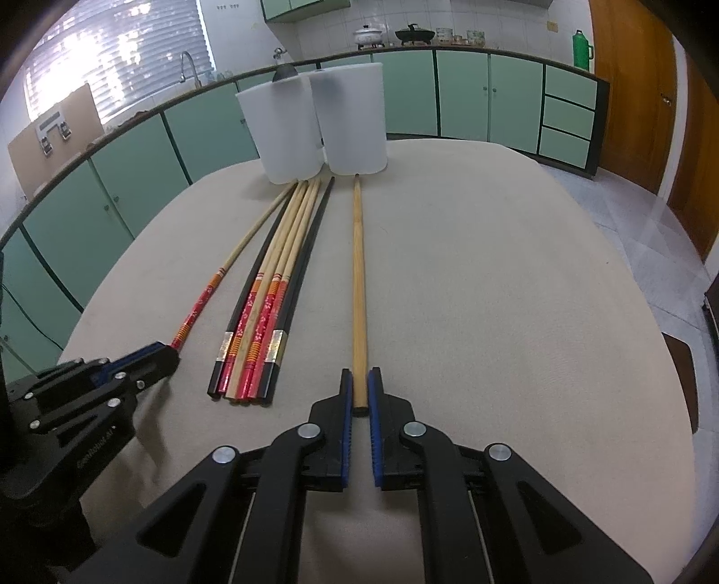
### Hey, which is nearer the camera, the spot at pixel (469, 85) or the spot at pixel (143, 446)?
Between the spot at pixel (469, 85) and the spot at pixel (143, 446), the lens is nearest to the spot at pixel (143, 446).

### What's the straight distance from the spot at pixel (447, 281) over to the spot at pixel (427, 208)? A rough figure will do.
The segment joining the spot at pixel (447, 281) and the spot at pixel (427, 208) has a length of 85 millimetres.

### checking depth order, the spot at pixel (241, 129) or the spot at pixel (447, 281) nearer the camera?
Of the spot at pixel (241, 129) and the spot at pixel (447, 281), the lower depth value goes to the spot at pixel (447, 281).

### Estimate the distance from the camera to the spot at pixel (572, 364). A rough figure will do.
Seen from the camera, the spot at pixel (572, 364) lies at a depth of 108 millimetres.

